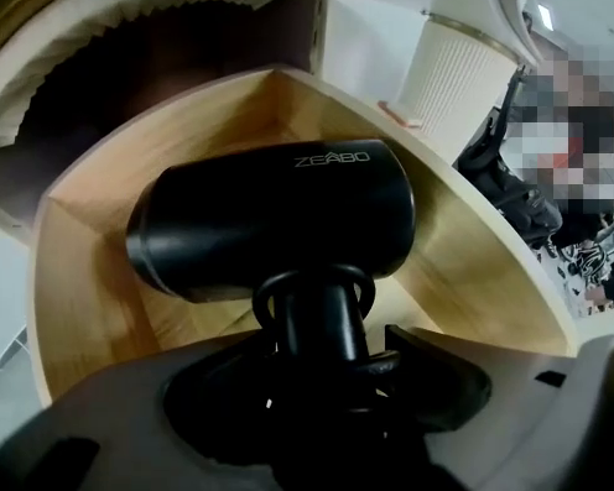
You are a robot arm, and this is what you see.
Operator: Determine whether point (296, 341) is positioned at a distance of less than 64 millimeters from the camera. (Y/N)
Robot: N
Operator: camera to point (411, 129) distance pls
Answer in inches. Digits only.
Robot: 17
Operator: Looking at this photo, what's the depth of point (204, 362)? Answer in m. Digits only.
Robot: 0.08
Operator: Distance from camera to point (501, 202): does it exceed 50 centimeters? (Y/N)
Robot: Y
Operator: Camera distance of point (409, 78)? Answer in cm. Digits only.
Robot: 39
